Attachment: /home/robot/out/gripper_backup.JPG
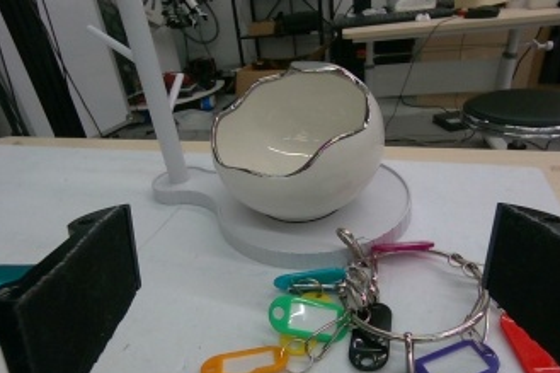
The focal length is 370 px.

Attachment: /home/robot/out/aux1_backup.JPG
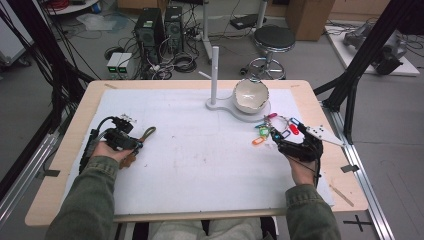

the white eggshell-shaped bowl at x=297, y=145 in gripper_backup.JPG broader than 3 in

Yes.

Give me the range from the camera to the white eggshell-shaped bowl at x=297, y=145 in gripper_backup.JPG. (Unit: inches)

13.2

